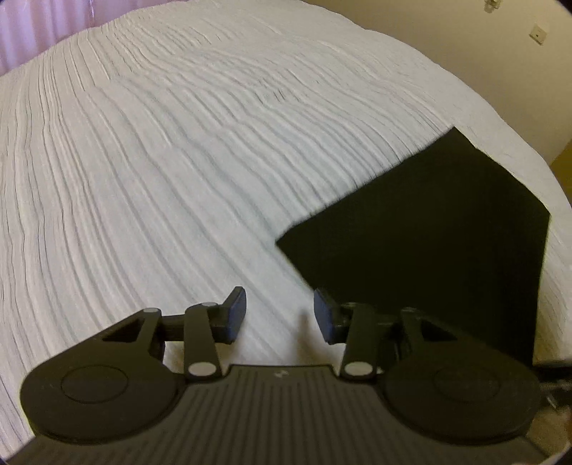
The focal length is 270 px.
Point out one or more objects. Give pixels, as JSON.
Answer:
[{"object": "black garment", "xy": [429, 233]}, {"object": "white ribbed bedspread", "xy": [178, 161]}, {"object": "socket", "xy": [537, 34]}]

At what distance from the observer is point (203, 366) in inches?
2.65

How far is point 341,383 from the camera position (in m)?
0.062

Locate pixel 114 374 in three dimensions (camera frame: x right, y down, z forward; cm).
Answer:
(-4.8, 3.8, 5.6)

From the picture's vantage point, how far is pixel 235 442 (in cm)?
4.4

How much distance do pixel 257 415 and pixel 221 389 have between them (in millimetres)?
13

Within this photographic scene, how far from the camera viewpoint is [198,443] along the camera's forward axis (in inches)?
1.65

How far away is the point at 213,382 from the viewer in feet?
0.207

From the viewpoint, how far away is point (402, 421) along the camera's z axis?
4.5 cm

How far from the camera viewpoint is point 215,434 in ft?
0.148

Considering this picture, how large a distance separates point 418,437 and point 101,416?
0.072 m

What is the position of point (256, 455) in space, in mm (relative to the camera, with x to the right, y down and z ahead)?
(-6, 44, 40)

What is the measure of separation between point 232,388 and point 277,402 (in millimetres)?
12

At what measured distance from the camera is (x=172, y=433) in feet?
0.141
